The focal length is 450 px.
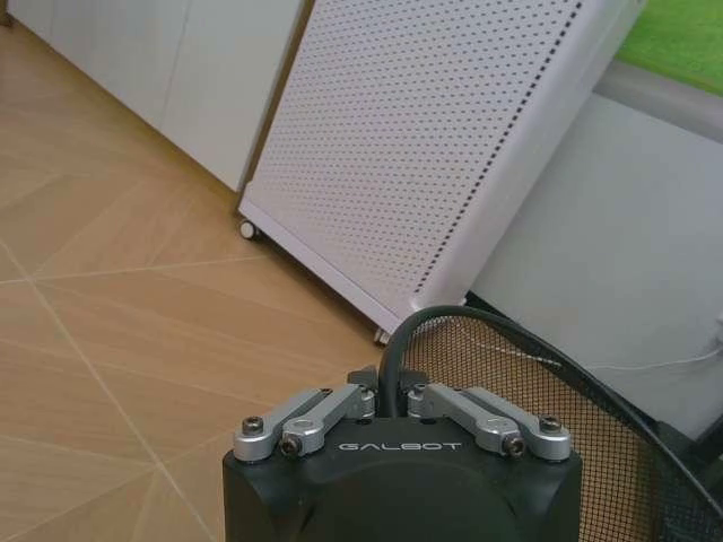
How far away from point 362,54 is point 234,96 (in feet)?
1.384

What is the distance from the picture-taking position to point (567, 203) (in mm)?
1189

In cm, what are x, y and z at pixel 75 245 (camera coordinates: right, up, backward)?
(-53.8, 5.8, -82.8)

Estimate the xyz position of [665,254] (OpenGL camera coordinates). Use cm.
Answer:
(74.0, 5.3, -107.8)

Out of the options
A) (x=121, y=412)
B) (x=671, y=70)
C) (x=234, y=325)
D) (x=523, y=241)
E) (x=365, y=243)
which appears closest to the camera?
(x=121, y=412)

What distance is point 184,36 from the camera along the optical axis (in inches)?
48.45

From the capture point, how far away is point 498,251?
4.266 feet

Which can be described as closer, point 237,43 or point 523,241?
point 237,43

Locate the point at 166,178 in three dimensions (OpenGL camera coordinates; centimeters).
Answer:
(-55.7, 27.7, -126.1)

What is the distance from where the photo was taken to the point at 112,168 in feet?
3.847

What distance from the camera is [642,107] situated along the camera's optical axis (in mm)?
1071

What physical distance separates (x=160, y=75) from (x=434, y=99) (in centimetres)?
92.3

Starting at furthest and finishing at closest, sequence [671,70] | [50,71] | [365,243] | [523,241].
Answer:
[50,71] > [523,241] > [671,70] > [365,243]

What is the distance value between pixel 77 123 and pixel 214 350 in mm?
1031

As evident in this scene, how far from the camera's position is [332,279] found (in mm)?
997

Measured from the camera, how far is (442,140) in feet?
2.687

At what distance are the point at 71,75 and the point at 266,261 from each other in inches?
52.19

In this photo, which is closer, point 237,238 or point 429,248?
point 429,248

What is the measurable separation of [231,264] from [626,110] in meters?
1.028

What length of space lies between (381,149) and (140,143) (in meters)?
0.916

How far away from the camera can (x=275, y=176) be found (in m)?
1.063

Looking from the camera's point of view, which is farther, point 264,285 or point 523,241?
point 523,241

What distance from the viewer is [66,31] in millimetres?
1577
